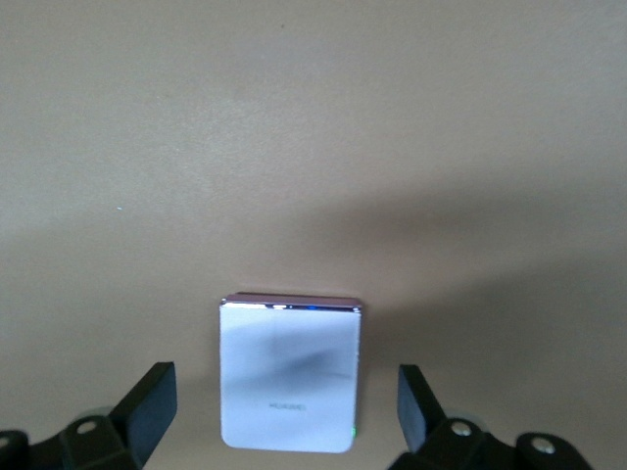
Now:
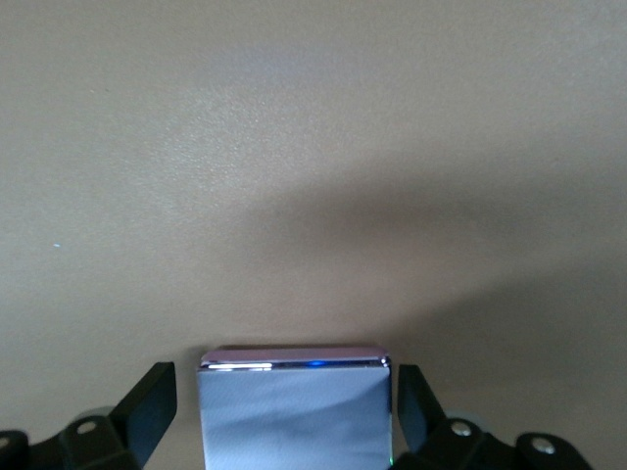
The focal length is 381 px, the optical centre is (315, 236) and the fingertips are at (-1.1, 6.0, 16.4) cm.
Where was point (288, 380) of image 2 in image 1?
[287, 318]
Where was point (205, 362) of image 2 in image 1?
[226, 300]
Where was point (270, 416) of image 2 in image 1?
[271, 348]
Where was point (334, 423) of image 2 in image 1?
[318, 356]
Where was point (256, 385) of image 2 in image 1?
[263, 320]
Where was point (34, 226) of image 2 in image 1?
[103, 193]
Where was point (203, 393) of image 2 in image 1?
[223, 322]
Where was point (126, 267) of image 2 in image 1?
[170, 229]
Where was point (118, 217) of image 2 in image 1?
[167, 191]
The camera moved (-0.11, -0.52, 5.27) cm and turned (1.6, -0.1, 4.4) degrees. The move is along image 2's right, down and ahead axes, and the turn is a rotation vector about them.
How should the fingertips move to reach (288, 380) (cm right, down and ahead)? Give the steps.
Same point in image 1: (287, 318)
Lens distortion: small
Without the rotation = (287, 318) rotated by (-1.6, 0.1, -4.4) degrees = (294, 331)
Shift in y = 331 - 380 = -49 px
Pixels from centre = 331 - 236 = 95 px
Depth = (focal length * move down - pixels from centre * move ahead) / shift = (381 * (-0.52) - 95 * 5.27) / (-49) = (-198.12 - 500.65) / (-49) = -698.77 / (-49) = 14.3 cm
Right of the camera = (x - centre x) * depth / focal length = (288 - 315) * 14.3 / 381 = -1.0 cm
Down from the camera = (y - centre y) * depth / focal length = (380 - 236) * 14.3 / 381 = 5.4 cm
From the fingertips = (right, down, depth) - fingertips = (-1.0, 5.4, 14.3) - (-1.1, 6.0, 16.4) = (0.1, -0.6, -2.1) cm
Between the fingers? yes
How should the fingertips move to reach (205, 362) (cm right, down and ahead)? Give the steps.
Same point in image 1: (226, 300)
Lens distortion: small
Without the rotation = (226, 300) rotated by (-1.6, 0.1, -4.4) degrees = (232, 318)
Shift in y = 318 - 362 = -44 px
Pixels from centre = 318 - 236 = 82 px
Depth = (focal length * move down - pixels from centre * move ahead) / shift = (381 * (-0.52) - 82 * 5.27) / (-44) = (-198.12 - 432.14) / (-44) = -630.26 / (-44) = 14.3 cm
Right of the camera = (x - centre x) * depth / focal length = (205 - 315) * 14.3 / 381 = -4.1 cm
Down from the camera = (y - centre y) * depth / focal length = (362 - 236) * 14.3 / 381 = 4.7 cm
From the fingertips = (right, down, depth) - fingertips = (-4.1, 4.7, 14.3) - (-1.1, 6.0, 16.4) = (-3.0, -1.3, -2.1) cm
Between the fingers? maybe
